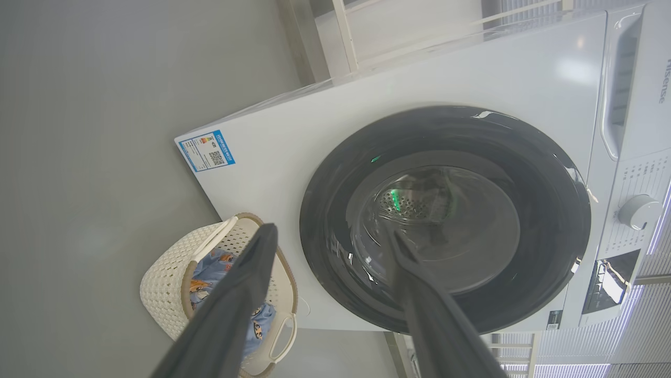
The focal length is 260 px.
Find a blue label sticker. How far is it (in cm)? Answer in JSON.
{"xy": [206, 150], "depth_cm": 46.6}
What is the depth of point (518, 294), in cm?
45.5
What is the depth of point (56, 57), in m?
0.34
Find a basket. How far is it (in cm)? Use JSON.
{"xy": [166, 280], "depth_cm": 36.9}
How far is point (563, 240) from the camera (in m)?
0.39
